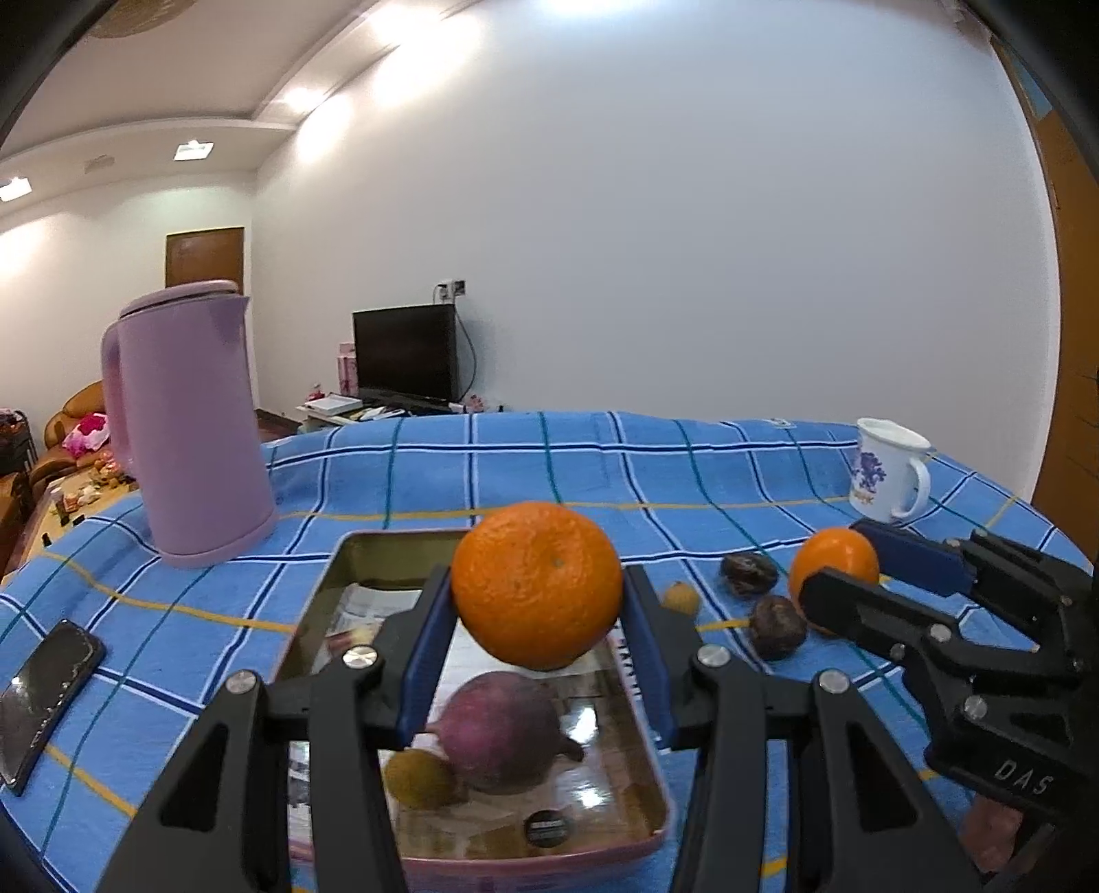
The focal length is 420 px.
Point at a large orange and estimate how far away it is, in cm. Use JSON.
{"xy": [536, 578], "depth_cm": 9.7}
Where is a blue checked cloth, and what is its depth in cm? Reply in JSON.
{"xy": [670, 488], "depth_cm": 40.2}
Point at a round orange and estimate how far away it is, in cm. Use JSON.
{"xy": [845, 550], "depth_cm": 10.8}
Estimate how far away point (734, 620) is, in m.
0.235
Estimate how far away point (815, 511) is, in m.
0.372
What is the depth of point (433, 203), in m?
1.699
